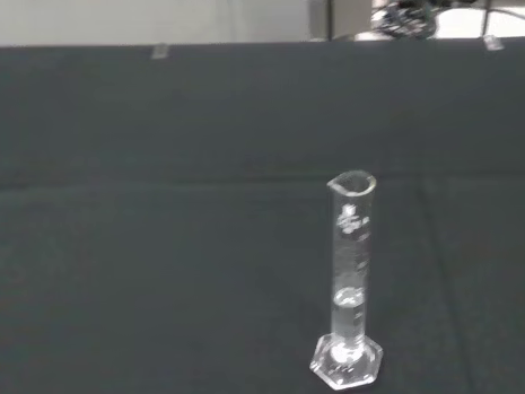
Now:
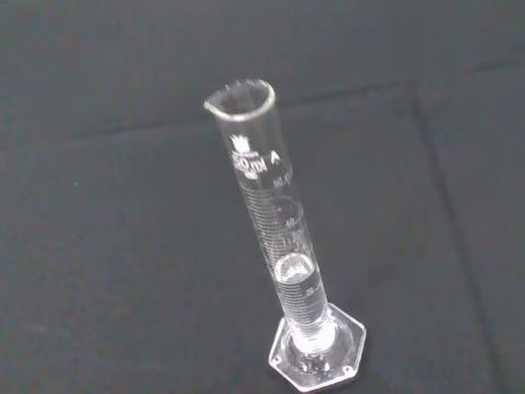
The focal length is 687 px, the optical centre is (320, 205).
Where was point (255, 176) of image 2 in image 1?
[350, 231]
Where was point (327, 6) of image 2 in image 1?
[354, 106]
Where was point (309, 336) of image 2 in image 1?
[348, 350]
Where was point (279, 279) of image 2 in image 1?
[337, 303]
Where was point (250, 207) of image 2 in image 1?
[336, 251]
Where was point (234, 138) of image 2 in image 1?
[345, 206]
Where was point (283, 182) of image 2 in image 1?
[365, 238]
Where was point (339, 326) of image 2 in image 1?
[364, 347]
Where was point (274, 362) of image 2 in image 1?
[315, 367]
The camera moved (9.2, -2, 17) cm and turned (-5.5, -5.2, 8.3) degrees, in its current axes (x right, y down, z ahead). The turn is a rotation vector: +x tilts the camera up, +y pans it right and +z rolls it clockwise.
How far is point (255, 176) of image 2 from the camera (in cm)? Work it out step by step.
Same point in image 1: (350, 231)
Lens distortion: small
Without the rotation = (350, 231) rotated by (5.5, 5.2, -8.3) degrees = (411, 156)
Parallax in x = 411 - 255 = 156 px
Pixels from centre = 411 - 320 = 91 px
Depth = (focal length × move right - pixels from centre × move ahead) / parallax = (687 × 9.2 - 91 × 17) / 156 = (6320.4 - 1547) / 156 = 4773.4 / 156 = 30.6 cm
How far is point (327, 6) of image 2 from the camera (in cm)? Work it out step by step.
Same point in image 1: (354, 106)
Lens distortion: small
Without the rotation = (354, 106) rotated by (5.5, 5.2, -8.3) degrees = (398, 28)
Parallax in x = 398 - 327 = 71 px
Pixels from centre = 398 - 320 = 78 px
Depth = (focal length × move right - pixels from centre × move ahead) / parallax = (687 × 9.2 - 78 × 17) / 71 = (6320.4 - 1326) / 71 = 4994.4 / 71 = 70.3 cm
